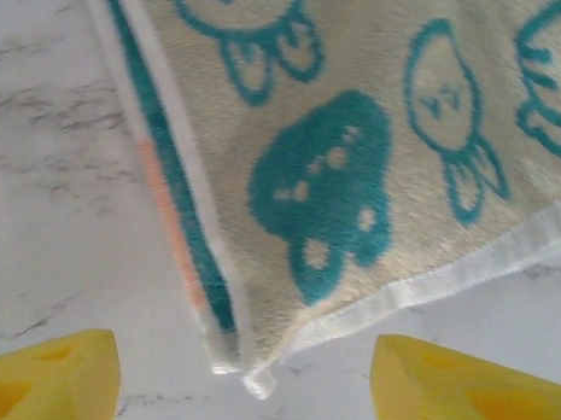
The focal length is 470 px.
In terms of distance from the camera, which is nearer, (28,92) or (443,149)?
(28,92)

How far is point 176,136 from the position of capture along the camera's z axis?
0.16 meters

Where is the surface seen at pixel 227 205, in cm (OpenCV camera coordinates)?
(-1.8, -0.1, 16.2)

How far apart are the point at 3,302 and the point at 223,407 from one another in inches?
3.17

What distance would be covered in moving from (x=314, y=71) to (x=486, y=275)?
10.0 centimetres

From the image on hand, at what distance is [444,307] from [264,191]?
0.263 feet

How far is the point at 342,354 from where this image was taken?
6.66 inches

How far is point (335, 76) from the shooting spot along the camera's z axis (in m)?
0.18

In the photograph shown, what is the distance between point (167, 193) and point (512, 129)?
135mm

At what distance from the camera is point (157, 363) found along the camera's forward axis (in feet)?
0.51

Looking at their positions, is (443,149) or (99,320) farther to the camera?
(443,149)

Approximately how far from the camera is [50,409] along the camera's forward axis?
0.06m

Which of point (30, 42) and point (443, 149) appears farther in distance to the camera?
point (443, 149)

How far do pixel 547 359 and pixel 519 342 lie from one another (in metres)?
0.01

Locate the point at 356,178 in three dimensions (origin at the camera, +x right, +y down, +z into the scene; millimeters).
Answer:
(26, -11, 165)

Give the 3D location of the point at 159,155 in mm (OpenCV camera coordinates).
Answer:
(-42, -19, 160)

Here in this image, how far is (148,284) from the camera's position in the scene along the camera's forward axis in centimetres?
15.6

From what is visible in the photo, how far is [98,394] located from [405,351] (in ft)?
0.18

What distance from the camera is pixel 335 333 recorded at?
0.17 m

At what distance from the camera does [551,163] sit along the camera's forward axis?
19.4 centimetres

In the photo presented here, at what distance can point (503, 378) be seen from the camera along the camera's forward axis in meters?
0.08
